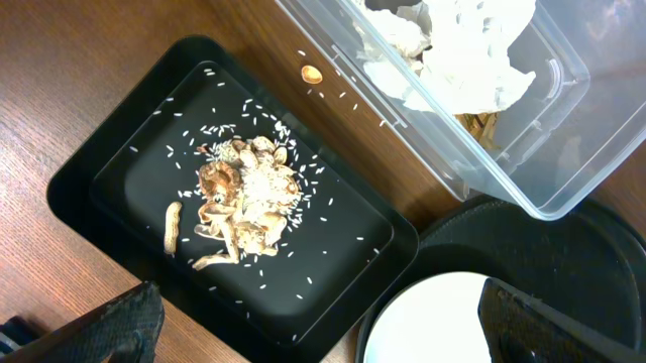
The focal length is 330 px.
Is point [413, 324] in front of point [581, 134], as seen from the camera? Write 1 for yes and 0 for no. 0
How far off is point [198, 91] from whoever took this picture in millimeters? 295
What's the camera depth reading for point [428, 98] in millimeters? 223
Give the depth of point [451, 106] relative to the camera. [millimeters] 303
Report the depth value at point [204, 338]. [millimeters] 324
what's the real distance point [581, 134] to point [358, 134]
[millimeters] 193
